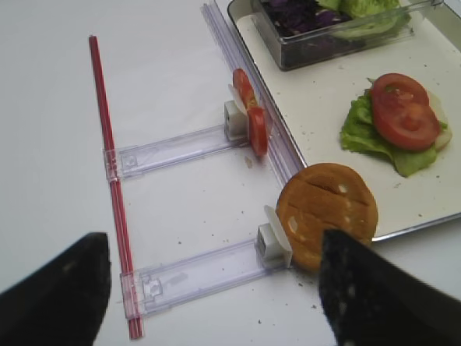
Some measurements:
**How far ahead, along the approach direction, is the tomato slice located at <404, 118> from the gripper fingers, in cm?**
25.0 cm

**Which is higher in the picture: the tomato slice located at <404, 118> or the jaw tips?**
The tomato slice located at <404, 118>

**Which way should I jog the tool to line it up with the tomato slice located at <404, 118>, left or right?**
Right

